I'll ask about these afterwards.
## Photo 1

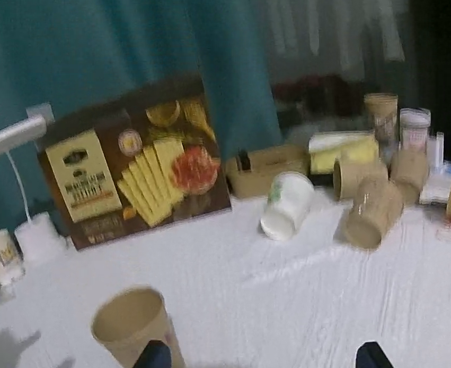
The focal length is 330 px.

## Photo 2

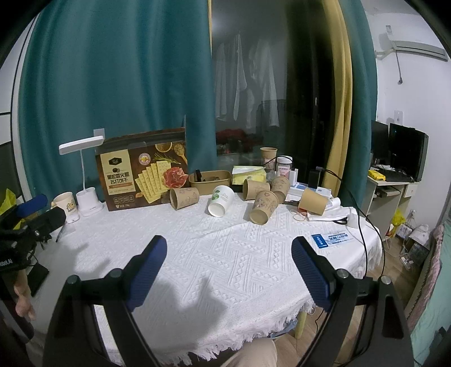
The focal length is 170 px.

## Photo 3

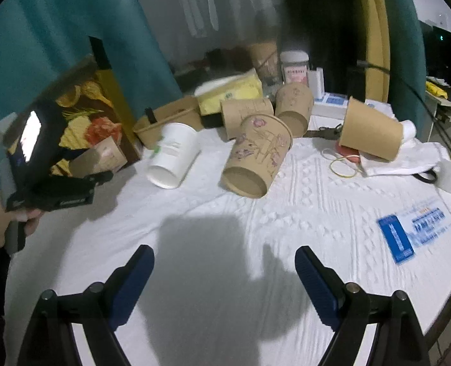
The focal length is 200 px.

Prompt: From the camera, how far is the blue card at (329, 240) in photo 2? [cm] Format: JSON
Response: {"result_cm": 39.3}

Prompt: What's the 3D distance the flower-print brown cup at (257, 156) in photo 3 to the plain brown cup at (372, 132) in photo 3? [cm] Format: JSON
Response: {"result_cm": 15.4}

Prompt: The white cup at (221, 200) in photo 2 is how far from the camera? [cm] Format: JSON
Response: {"result_cm": 52.6}

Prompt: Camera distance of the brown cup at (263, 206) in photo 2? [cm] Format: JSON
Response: {"result_cm": 47.2}

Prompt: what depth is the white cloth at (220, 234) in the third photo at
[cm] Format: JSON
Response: {"result_cm": 21.2}

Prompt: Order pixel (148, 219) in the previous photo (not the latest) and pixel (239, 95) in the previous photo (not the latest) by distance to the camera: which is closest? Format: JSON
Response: {"result": "pixel (148, 219) in the previous photo (not the latest)"}

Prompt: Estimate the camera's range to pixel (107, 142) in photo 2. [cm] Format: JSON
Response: {"result_cm": 47.5}

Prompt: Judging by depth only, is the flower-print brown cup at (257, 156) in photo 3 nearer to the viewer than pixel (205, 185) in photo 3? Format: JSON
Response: {"result": true}

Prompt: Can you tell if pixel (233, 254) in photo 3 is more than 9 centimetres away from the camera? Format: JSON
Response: {"result": true}

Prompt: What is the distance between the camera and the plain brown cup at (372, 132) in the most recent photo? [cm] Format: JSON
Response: {"result_cm": 18.8}

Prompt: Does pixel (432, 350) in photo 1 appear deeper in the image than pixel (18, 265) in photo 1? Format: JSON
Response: {"result": false}

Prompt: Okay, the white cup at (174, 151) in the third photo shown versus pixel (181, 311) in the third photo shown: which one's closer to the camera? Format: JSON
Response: {"result": "pixel (181, 311) in the third photo shown"}

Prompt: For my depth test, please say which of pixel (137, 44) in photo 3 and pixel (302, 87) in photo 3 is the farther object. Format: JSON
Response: {"result": "pixel (137, 44) in photo 3"}

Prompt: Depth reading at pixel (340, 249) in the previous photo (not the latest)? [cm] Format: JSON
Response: {"result_cm": 35.5}

